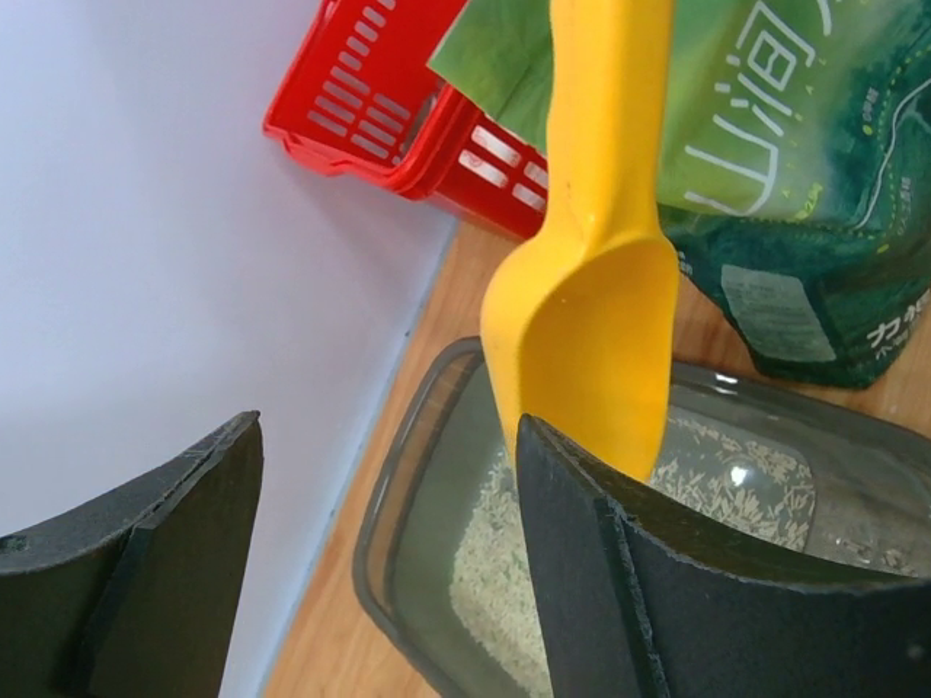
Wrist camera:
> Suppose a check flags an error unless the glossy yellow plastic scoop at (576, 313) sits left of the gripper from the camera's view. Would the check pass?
No.
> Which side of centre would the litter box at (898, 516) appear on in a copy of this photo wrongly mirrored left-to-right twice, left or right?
Right.
